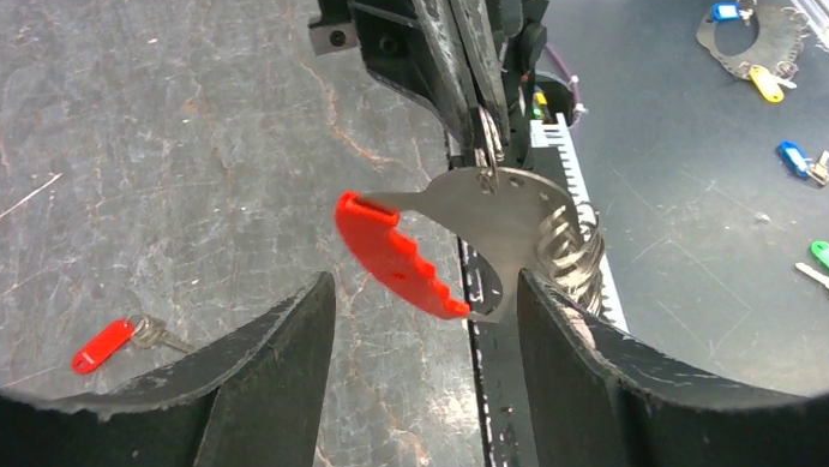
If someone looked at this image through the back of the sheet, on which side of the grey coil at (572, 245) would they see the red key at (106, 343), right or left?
right

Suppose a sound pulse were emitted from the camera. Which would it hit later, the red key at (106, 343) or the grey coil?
the red key

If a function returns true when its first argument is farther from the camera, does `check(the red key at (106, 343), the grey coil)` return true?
yes

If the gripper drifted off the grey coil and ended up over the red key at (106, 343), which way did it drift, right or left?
left

